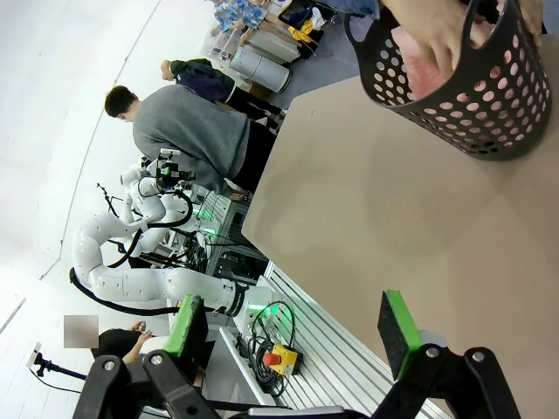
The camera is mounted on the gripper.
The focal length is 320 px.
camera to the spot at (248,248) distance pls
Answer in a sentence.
The spot at (248,248) lies at roughly 228.7cm from the camera.
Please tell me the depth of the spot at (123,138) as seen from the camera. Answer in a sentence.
Relative to the camera, the spot at (123,138) sits at a depth of 382.4cm.
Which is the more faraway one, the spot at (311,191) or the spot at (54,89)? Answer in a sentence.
Looking at the spot at (311,191) and the spot at (54,89), the one further back is the spot at (54,89).
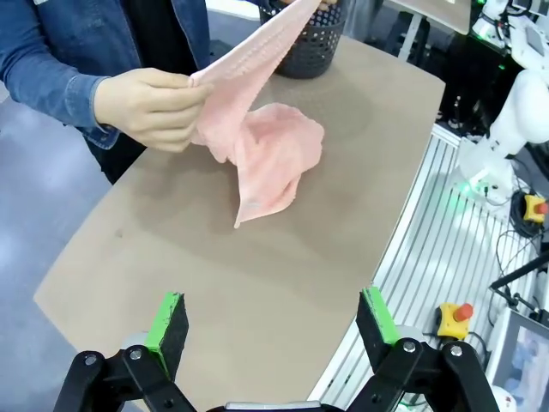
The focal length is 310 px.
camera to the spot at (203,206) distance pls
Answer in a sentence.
The spot at (203,206) lies at roughly 65.3cm from the camera.
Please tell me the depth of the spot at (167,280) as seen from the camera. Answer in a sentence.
Relative to the camera, the spot at (167,280) sits at a depth of 57.9cm.
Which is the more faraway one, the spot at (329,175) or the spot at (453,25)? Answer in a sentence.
Looking at the spot at (329,175) and the spot at (453,25), the one further back is the spot at (453,25).
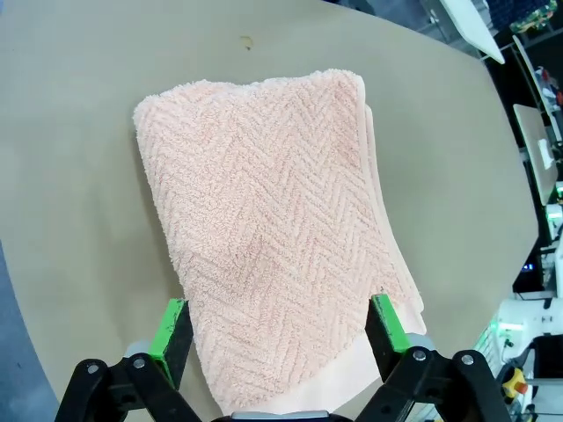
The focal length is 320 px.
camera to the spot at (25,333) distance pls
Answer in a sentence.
The spot at (25,333) lies at roughly 16.1cm from the camera.
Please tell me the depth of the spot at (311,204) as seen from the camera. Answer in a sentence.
Relative to the camera, the spot at (311,204) sits at a depth of 24.5cm.
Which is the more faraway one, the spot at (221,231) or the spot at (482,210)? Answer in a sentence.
Looking at the spot at (221,231) and the spot at (482,210), the one further back is the spot at (482,210).
